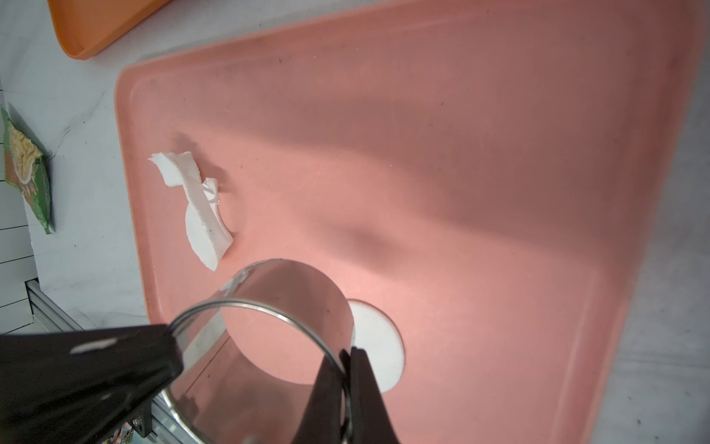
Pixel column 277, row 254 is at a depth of 7.8 in.
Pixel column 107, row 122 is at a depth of 10.9 in.
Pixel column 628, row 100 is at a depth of 4.1 in.
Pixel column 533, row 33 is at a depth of 4.5 in.
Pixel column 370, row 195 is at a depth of 6.3 in.
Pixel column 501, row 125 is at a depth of 4.9 in.
